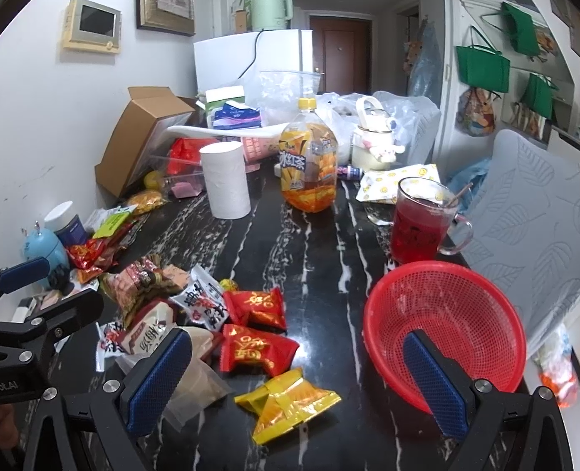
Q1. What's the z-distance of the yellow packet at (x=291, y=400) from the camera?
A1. Around 0.165 m.

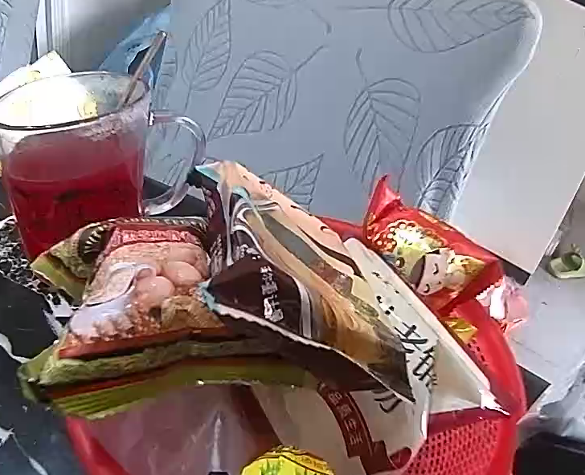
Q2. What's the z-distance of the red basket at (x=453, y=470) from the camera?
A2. Around 0.151 m.

